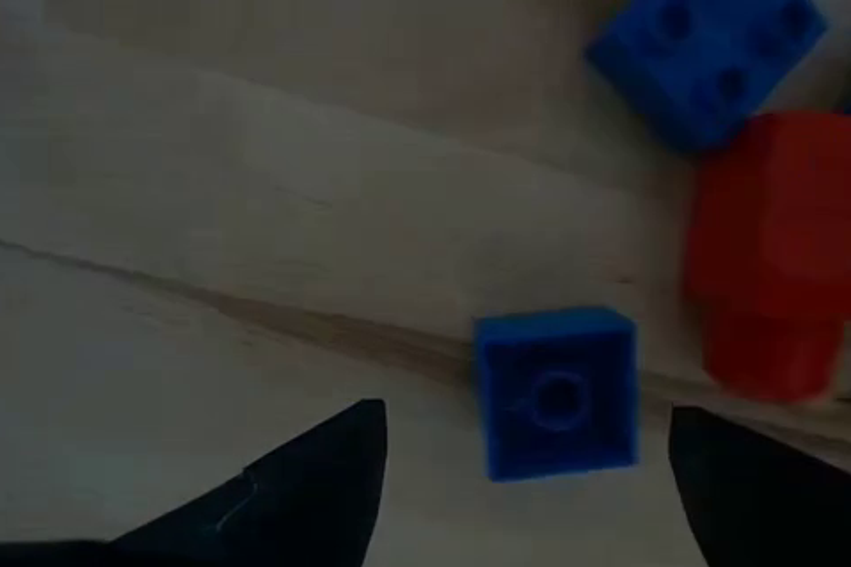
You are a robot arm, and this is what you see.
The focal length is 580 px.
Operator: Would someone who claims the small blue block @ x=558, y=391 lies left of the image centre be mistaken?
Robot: yes
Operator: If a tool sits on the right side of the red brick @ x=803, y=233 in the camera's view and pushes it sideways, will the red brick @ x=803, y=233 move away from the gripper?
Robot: no
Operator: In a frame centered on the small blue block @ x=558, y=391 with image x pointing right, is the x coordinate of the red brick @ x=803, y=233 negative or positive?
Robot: positive
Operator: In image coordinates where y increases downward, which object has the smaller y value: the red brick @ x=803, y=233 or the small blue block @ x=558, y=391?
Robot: the red brick
